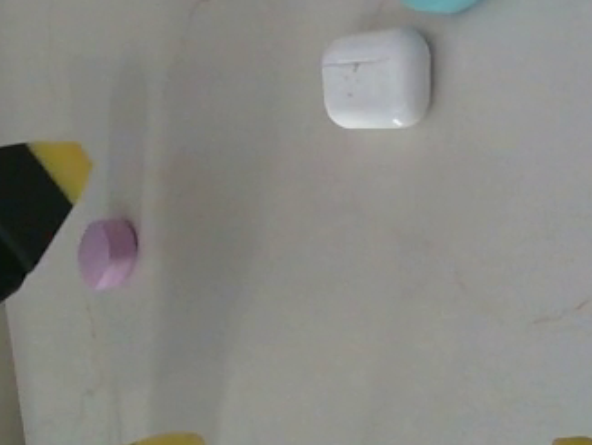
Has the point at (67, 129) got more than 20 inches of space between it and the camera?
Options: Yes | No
Yes
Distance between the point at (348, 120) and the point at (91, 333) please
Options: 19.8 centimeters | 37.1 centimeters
37.1 centimeters
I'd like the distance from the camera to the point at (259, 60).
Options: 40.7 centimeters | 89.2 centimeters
40.7 centimeters
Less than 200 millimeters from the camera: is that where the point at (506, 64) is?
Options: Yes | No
No
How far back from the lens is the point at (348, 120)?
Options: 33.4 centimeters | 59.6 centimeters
33.4 centimeters
